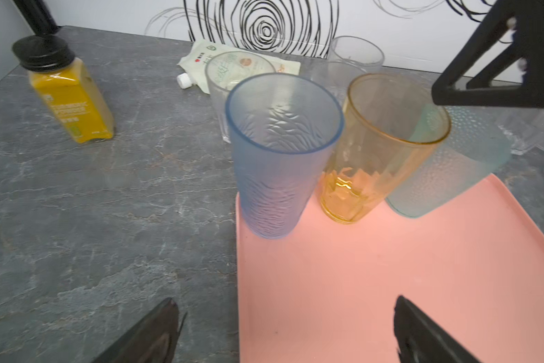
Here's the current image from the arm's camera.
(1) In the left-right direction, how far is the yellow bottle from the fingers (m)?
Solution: Left: 0.226 m
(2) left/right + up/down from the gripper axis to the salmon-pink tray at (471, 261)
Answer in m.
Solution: Right: 0.220 m / down: 0.118 m
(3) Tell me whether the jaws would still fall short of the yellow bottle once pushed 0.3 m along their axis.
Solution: No
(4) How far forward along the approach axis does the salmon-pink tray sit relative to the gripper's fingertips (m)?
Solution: Approximately 0.137 m
